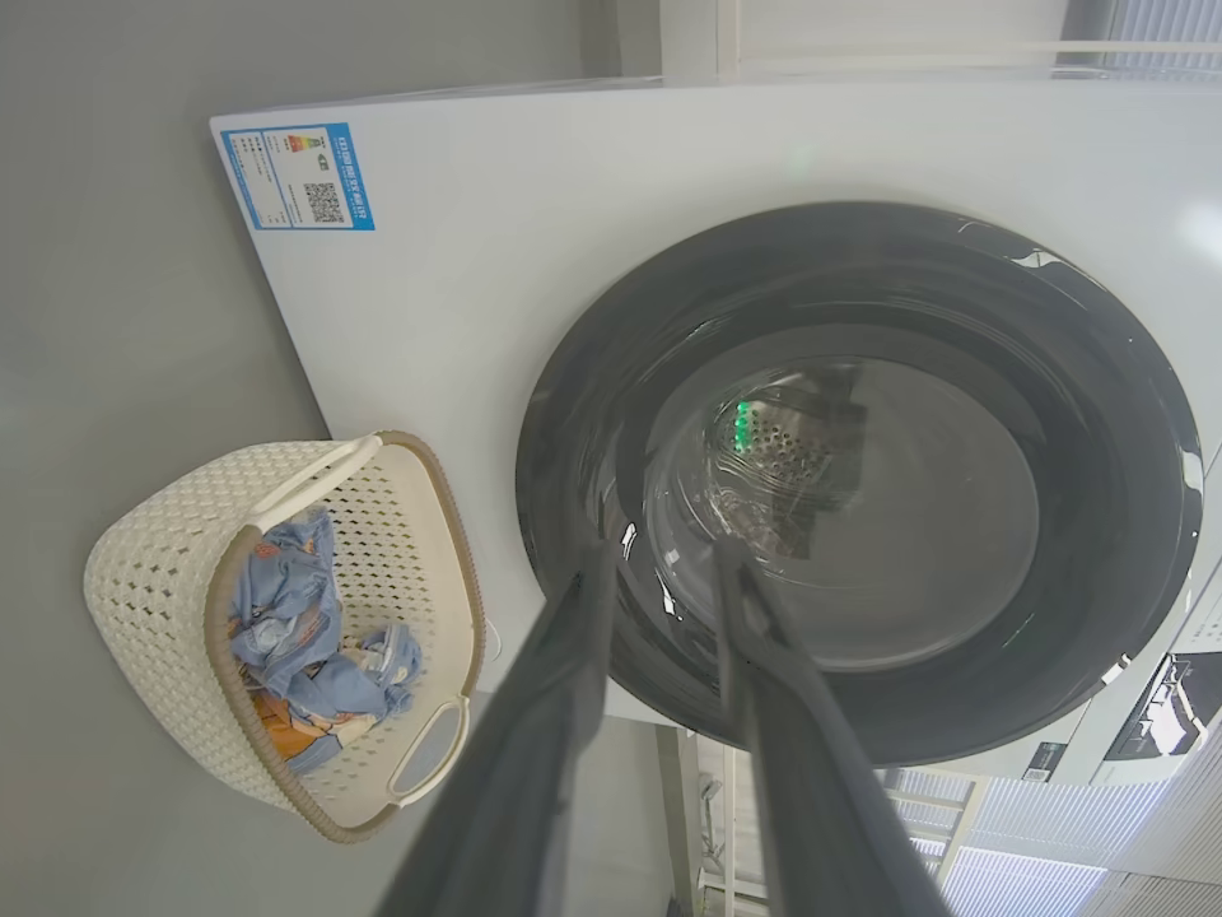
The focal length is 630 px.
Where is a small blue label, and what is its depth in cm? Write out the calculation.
Position in the image: (298, 170)
Opposite edges: (294, 125), (300, 228)
Apparent size = √((300 − 294)² + (228 − 125)²) = 103 px
Real size ≈ 6.6 cm
Depth = focal length × real size / apparent size = 630 × 6.6 / 103 = 40.4 cm
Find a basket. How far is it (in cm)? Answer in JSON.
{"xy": [167, 558], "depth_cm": 35.0}
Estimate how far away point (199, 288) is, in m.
0.43
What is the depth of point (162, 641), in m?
0.35
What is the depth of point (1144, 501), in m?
0.38
